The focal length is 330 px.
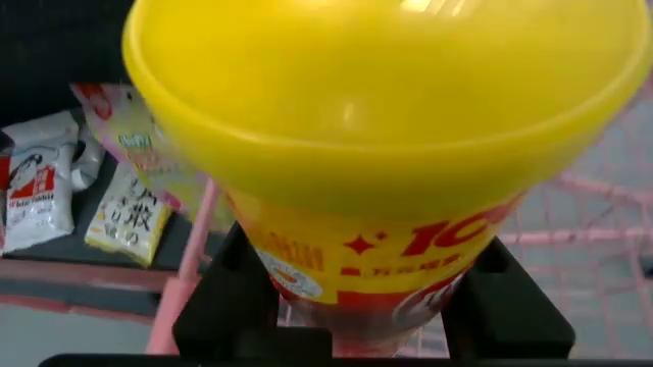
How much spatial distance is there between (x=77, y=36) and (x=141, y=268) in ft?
1.125

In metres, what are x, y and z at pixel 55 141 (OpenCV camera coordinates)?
(-0.437, -0.073, 0.547)

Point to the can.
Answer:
(388, 153)

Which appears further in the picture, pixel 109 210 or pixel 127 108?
pixel 109 210

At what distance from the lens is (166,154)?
1.034 feet

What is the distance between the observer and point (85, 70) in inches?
21.19

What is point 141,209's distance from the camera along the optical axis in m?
0.456

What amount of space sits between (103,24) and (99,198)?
255 millimetres

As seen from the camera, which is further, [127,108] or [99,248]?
[99,248]

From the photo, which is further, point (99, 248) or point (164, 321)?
point (99, 248)

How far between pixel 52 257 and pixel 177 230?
8.60 inches

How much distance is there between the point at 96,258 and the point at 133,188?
0.111 m

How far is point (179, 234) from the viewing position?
448mm

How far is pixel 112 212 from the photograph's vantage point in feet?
1.526

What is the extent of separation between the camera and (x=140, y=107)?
0.995 ft

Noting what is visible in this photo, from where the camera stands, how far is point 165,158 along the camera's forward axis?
321 millimetres

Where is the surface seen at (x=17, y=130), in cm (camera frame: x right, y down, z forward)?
(-51.4, -9.3, 56.6)

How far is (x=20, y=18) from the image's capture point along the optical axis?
46.5cm
